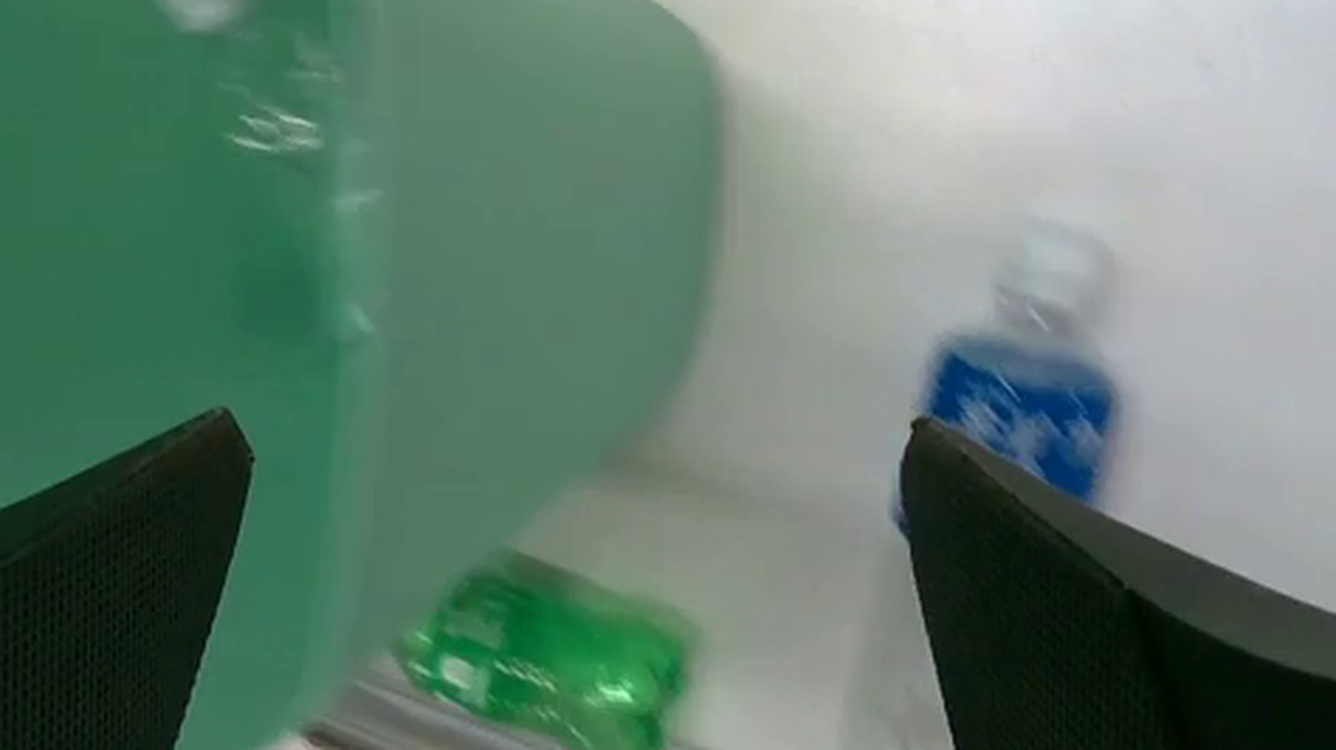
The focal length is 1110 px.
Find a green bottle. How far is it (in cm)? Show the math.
Position in the image: (534, 647)
Endpoints: (519, 727), (582, 579)
Apparent size = √((582 − 519)² + (727 − 579)²) = 161 px
Physical size ≈ 7.0 cm
Depth = focal length × physical size ÷ apparent size = 1110 × 7.0 ÷ 161 = 48.3 cm
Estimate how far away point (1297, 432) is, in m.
0.37
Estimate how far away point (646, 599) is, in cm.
48.1
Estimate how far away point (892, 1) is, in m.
0.40
